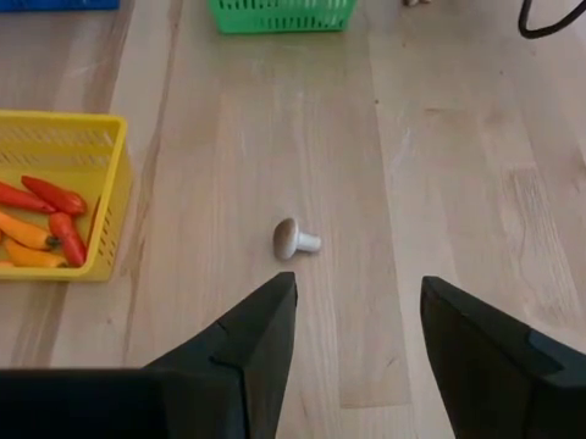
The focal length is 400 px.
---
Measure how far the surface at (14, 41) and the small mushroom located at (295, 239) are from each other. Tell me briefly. Around 0.33 meters.
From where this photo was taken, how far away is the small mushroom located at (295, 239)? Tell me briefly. Somewhere near 0.28 meters.
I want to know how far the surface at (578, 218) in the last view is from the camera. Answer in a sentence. Its depth is about 0.31 meters.
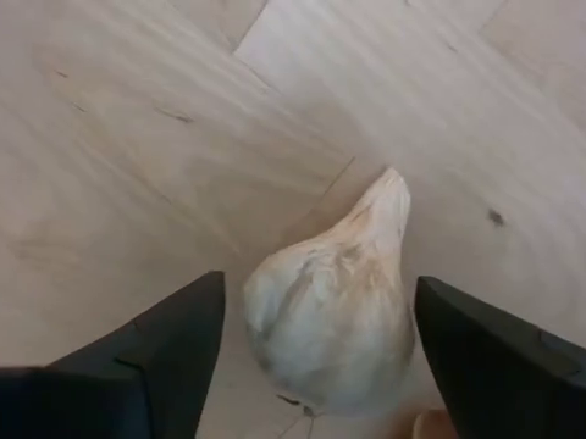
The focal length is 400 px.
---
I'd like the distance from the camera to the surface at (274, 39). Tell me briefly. Depth: 0.11 meters.
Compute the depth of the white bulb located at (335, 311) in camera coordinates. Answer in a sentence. It's roughly 0.10 meters from the lens.
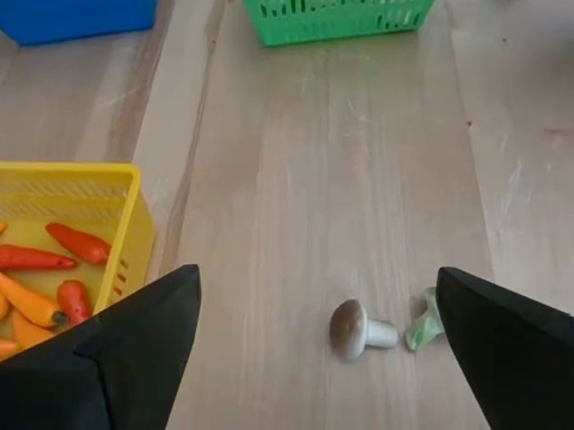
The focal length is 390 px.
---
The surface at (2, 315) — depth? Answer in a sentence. The camera is 0.22 meters from the surface at (2, 315).
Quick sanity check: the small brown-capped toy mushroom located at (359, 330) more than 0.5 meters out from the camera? No
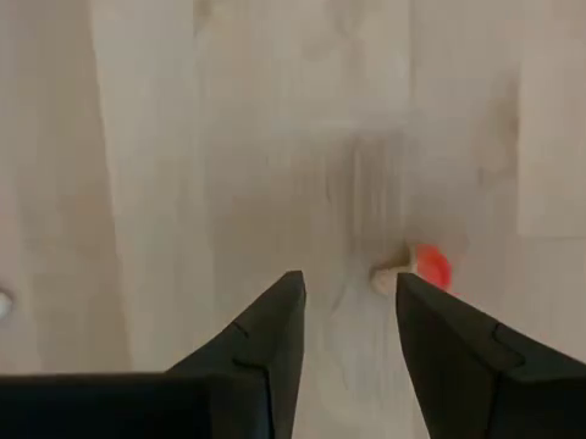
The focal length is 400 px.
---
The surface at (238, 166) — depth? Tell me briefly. About 0.18 meters.
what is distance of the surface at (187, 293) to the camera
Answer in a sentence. The surface at (187, 293) sits about 0.19 meters away.
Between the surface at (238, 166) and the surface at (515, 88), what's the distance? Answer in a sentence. My estimate is 0.13 meters.
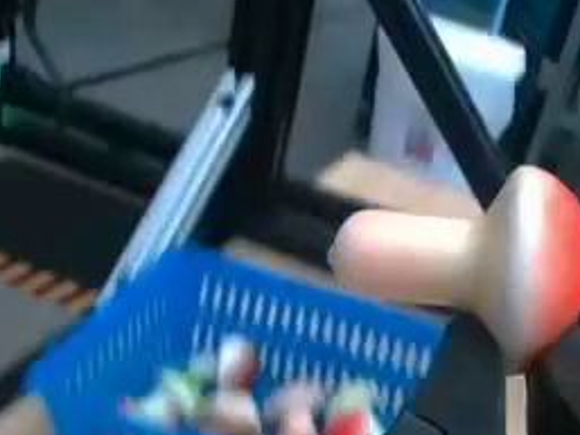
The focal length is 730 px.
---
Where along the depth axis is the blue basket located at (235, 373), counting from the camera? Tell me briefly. About 0.35 meters.
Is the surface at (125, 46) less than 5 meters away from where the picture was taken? Yes
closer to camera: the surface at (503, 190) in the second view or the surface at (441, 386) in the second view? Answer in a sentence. The surface at (441, 386) in the second view is closer to the camera.
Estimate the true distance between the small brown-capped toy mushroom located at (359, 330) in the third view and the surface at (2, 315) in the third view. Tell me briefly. Best guess: 0.21 meters.
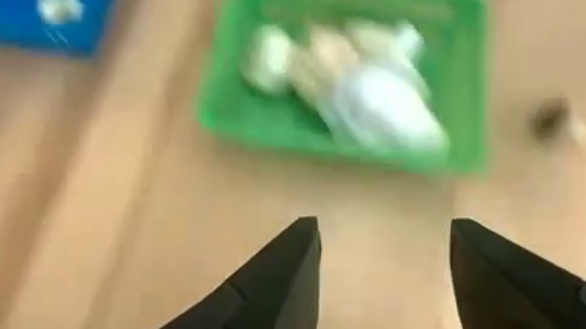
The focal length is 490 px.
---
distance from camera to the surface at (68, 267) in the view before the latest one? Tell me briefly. Maybe 1.91 meters.
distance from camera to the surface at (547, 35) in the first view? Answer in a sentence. The surface at (547, 35) in the first view sits about 0.41 meters away.
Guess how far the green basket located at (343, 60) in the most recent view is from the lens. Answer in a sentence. The depth is 0.27 meters.
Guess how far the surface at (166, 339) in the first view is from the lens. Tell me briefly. Roughly 0.27 meters.
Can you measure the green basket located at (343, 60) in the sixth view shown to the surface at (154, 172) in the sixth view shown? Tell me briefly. Estimated: 0.13 meters.
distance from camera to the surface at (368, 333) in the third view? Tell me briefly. Somewhere near 0.19 meters.
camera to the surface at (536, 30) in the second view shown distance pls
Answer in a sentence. I'd estimate 0.11 meters.
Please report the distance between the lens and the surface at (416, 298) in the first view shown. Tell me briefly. 0.29 meters or so.
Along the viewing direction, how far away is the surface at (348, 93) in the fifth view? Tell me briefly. Close to 3.08 meters.
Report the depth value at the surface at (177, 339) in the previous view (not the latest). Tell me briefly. Roughly 0.38 meters from the viewpoint.
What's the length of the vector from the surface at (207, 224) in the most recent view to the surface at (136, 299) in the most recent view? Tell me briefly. About 0.06 meters apart.
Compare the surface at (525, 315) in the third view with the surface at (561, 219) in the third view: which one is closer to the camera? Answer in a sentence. The surface at (525, 315) in the third view is closest.
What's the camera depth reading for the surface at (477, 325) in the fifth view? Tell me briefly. Around 0.10 meters.
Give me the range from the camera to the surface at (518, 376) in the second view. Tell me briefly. Looks like 0.07 meters.
